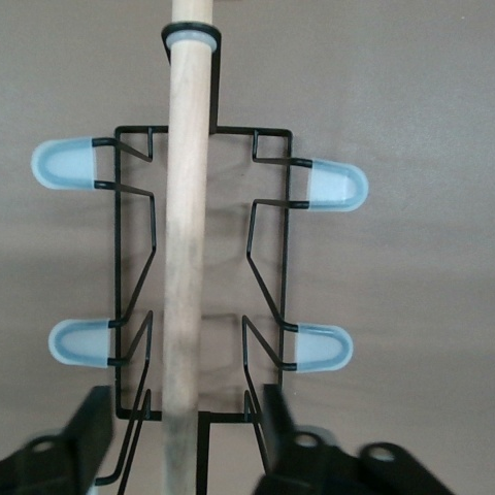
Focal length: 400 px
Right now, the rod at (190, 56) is 5.1 in from the gripper tips.
